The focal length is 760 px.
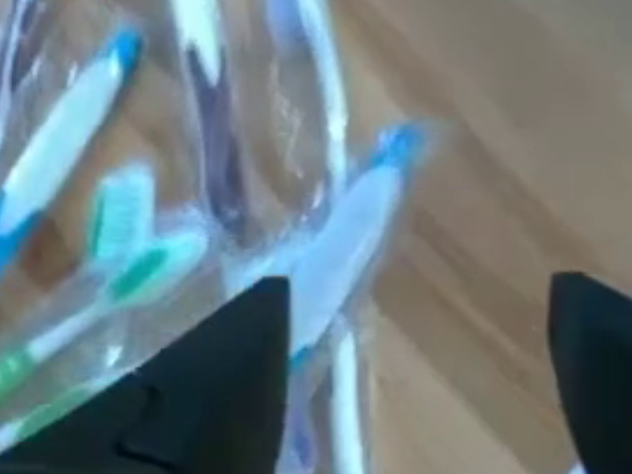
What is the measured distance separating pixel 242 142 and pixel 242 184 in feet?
0.039

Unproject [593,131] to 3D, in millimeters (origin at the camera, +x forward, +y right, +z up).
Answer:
(189, 72, 27)

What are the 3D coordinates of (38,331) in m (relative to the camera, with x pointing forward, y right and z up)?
(0.224, -0.079, -0.026)

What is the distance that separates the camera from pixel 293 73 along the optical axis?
0.205 metres

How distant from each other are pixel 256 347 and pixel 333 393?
116 mm

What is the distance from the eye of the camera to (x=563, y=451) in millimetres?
191

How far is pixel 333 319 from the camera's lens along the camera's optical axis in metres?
0.198

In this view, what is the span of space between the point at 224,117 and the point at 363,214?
49 millimetres

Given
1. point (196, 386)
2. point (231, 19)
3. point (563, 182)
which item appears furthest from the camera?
point (231, 19)

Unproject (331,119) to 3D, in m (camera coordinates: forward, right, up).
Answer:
(0.201, 0.004, 0.032)

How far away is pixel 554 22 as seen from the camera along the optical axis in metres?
0.191

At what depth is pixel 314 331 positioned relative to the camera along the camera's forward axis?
0.195 m

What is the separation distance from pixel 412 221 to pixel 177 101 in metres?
0.077

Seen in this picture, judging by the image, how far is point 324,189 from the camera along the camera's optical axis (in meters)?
0.204

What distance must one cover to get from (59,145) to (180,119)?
0.035 m

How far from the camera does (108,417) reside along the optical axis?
6.7cm

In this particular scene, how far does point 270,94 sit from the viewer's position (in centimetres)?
20.9

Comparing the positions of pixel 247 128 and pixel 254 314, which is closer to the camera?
pixel 254 314

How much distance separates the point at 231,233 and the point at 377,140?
0.155 feet

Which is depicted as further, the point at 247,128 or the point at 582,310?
the point at 247,128

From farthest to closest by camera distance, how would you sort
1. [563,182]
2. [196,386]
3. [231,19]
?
[231,19], [563,182], [196,386]

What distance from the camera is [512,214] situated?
194mm

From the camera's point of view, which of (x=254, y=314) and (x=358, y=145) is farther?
(x=358, y=145)
